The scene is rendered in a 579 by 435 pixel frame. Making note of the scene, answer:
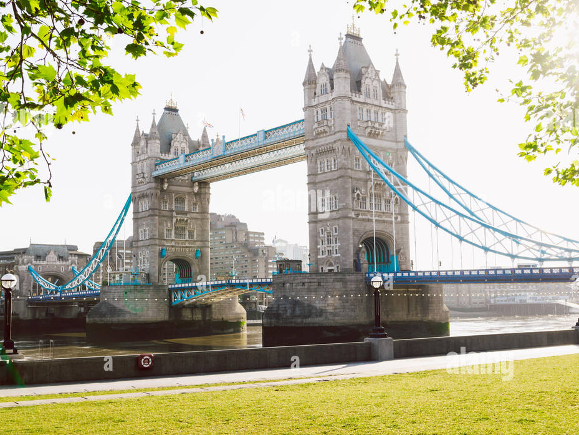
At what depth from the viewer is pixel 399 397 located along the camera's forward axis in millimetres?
11442

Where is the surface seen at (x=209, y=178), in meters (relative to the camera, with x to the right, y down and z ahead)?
(-9.04, -4.41, 73.89)

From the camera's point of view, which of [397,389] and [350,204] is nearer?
[397,389]

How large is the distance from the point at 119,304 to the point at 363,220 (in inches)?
966

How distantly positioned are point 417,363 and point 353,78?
41437mm

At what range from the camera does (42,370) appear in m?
15.8

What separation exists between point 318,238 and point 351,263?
4.13 meters

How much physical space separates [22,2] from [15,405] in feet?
27.9

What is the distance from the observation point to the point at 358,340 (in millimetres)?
46034

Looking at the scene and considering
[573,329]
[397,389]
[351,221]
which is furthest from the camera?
[351,221]

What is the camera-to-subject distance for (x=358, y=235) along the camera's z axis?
53.9 meters

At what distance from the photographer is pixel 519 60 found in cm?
922

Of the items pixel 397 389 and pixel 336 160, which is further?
pixel 336 160

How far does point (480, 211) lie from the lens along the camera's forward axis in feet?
180

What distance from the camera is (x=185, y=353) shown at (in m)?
17.8

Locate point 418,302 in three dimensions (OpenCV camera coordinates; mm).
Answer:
(9839, 6464, 49687)

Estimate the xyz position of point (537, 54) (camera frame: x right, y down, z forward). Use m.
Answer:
(3.38, -2.21, 8.92)

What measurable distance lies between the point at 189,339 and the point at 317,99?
2484 centimetres

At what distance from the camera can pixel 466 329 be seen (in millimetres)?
71692

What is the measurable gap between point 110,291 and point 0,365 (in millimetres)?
48232

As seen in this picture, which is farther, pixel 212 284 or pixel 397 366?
pixel 212 284

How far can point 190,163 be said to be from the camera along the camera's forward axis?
2793 inches

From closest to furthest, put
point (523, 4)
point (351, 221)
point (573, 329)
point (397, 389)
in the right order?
point (523, 4)
point (397, 389)
point (573, 329)
point (351, 221)
